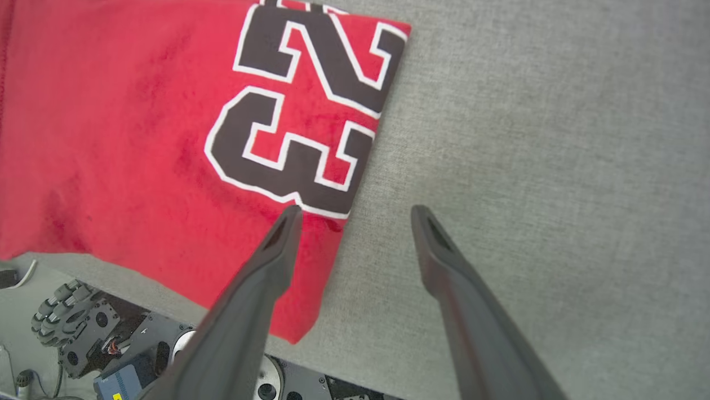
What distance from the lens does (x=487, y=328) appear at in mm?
63

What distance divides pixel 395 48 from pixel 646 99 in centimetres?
12.0

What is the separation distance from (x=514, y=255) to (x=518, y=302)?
0.03 m

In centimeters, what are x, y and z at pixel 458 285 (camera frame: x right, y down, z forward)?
(2.7, 2.3, 7.3)

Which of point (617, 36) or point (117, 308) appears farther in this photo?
point (117, 308)

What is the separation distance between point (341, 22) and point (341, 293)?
13.8cm

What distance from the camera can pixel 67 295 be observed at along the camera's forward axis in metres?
0.43

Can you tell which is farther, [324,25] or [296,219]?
[324,25]

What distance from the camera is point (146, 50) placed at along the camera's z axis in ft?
0.43

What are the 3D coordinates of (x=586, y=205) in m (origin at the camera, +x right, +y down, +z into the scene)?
(0.112, 0.002, 0.131)

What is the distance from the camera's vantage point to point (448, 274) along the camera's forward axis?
7.7 centimetres

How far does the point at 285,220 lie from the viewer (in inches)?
3.75

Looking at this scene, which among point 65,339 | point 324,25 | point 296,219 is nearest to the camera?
point 296,219

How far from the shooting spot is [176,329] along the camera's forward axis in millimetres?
452

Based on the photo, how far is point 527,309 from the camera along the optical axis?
14.3 centimetres

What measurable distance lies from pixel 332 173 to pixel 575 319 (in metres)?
0.14

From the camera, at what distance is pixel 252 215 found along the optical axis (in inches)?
5.18
